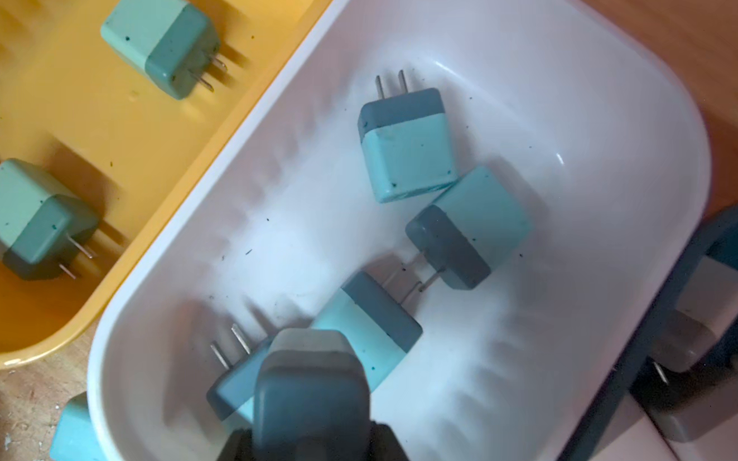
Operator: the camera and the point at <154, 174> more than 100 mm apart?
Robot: yep
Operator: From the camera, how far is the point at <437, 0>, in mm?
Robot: 187
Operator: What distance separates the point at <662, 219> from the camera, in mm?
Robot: 171
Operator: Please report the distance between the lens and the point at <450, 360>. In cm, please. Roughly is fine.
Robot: 21
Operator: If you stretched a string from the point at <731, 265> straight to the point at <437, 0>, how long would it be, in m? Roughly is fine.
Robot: 0.19
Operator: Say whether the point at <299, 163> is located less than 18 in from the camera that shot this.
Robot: yep
